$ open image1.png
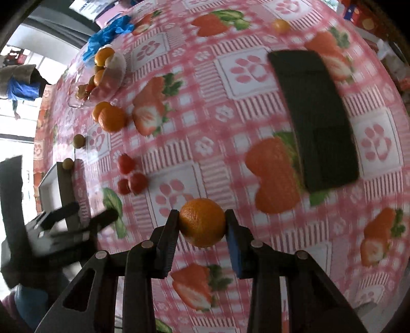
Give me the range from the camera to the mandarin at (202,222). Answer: It's about 3.9 inches away.
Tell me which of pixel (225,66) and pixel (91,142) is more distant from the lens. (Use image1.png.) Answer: That's pixel (91,142).
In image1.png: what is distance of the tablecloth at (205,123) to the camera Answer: Somewhere near 6.6 inches.
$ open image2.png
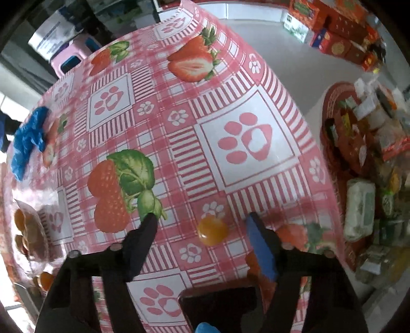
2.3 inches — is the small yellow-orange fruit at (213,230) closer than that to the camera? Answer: no
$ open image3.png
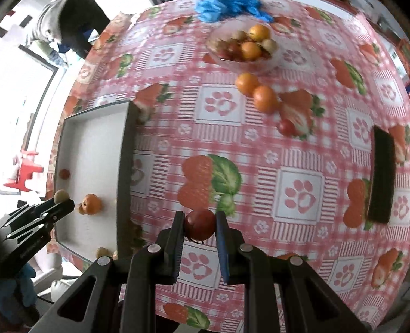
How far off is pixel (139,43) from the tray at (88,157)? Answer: Roughly 12.4 inches.
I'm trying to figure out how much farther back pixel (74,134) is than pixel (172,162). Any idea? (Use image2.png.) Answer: 0.9 inches, approximately.
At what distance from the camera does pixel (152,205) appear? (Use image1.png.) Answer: Roughly 7.4 inches from the viewpoint.
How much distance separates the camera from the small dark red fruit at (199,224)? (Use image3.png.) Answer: Estimated at 4.2 inches.
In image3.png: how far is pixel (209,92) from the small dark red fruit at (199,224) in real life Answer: They're about 8.6 inches apart.
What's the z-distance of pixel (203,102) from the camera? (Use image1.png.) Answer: About 6.6 inches from the camera.
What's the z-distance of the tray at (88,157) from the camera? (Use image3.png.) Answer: About 11.4 inches.
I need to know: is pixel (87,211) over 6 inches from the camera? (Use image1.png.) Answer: yes
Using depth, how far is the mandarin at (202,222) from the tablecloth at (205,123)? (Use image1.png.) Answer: roughly 4.4 inches
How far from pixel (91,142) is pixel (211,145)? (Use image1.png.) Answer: It's about 8.7 inches.
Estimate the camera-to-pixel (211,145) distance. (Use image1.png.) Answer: 6.5 inches.
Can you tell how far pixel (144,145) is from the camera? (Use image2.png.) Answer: Maybe 6.0 inches.
